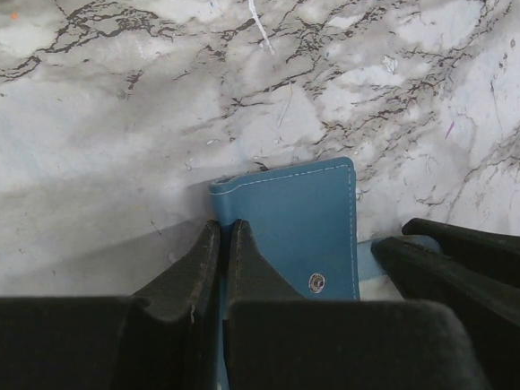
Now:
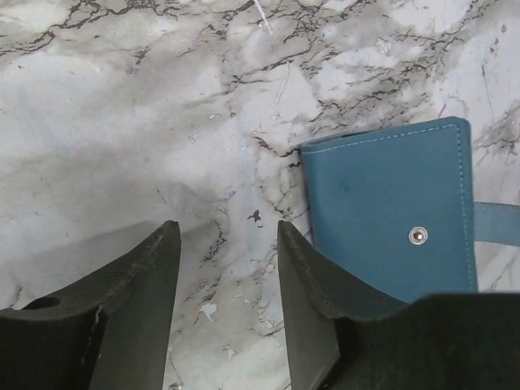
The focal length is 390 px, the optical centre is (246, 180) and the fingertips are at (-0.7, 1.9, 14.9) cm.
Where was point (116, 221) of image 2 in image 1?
[106, 255]
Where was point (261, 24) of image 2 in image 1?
[262, 44]
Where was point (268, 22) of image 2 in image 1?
[269, 42]
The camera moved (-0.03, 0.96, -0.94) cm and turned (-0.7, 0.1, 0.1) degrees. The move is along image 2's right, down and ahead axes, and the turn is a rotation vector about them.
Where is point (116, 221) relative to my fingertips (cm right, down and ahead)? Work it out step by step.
In image 1: (106, 255)
Lens distortion: small
Corrected for the turn = (106, 255) rotated by (0.7, -0.1, -0.1) degrees = (106, 250)
Disparity in y = 250 - 221 = 29 px
Pixels from centre = 250 - 180 = 70 px
Depth = (focal length * move down - pixels from centre * move ahead) / disparity = (390 * 0.96 - 70 * (-0.94)) / 29 = (374.4 - (-65.8)) / 29 = 440.2 / 29 = 15.2 cm
Right of the camera = (x - centre x) * depth / focal length = (116 - 246) * 15.2 / 390 = -5.1 cm
Down from the camera = (y - centre y) * depth / focal length = (221 - 180) * 15.2 / 390 = 1.6 cm
Offset = (right, down, depth) - fingertips = (-5.1, 1.6, 15.2) - (-0.7, 1.9, 14.9) = (-4.4, -0.3, 0.3) cm
Between the fingers? maybe
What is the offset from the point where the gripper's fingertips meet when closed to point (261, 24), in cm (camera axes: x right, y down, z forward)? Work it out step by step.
In image 1: (262, 44)
Lens distortion: small
Corrected for the turn = (262, 44) rotated by (0.7, -0.1, -0.1) degrees = (261, 39)
Disparity in y = 39 - 24 = 15 px
Pixels from centre = 39 - 180 = -141 px
Depth = (focal length * move down - pixels from centre * move ahead) / disparity = (390 * 0.96 - (-141) * (-0.94)) / 15 = (374.4 - 132.54) / 15 = 241.86 / 15 = 16.1 cm
Right of the camera = (x - centre x) * depth / focal length = (261 - 246) * 16.1 / 390 = 0.6 cm
Down from the camera = (y - centre y) * depth / focal length = (24 - 180) * 16.1 / 390 = -6.4 cm
Offset = (right, down, depth) - fingertips = (0.6, -6.4, 16.1) - (-0.7, 1.9, 14.9) = (1.3, -8.3, 1.2) cm
Between the fingers? no
